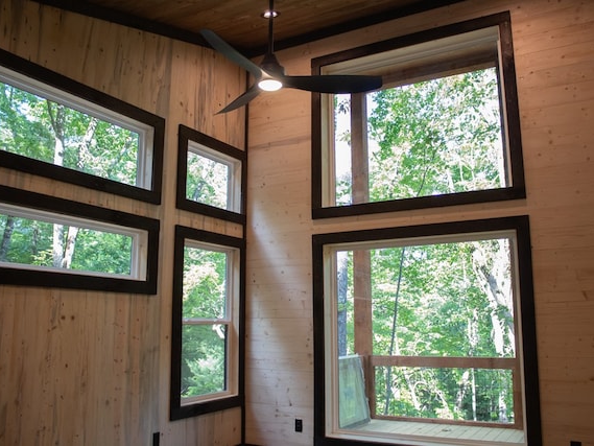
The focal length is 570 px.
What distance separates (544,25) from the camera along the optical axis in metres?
4.59

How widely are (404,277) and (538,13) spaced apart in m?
2.45

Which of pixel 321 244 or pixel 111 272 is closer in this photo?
pixel 111 272

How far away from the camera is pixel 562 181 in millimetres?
4351

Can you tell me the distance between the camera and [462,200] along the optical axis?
4690 millimetres

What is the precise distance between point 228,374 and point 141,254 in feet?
5.01

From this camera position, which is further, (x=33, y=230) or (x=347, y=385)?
(x=347, y=385)

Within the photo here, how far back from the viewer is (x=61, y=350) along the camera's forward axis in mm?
3885

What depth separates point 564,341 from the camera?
13.7ft

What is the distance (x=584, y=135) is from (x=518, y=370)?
6.19 ft

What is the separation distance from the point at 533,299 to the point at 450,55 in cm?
227

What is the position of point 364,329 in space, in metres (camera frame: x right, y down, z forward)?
(0.61, 0.96, 5.14)

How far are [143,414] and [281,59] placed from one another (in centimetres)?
360

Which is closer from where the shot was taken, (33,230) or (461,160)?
(33,230)

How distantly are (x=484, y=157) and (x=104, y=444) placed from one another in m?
3.73

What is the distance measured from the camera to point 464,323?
470 cm

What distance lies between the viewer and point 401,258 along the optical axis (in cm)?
504

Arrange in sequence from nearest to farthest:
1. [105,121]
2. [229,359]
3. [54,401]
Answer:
[54,401] < [105,121] < [229,359]

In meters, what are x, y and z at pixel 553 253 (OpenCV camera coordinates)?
(1.95, 0.23, 4.30)

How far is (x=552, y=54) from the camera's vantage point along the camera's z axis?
453cm

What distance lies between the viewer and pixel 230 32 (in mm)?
5542

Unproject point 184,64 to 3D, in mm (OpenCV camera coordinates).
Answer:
(-1027, -1447, 5216)

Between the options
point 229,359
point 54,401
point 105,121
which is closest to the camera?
point 54,401
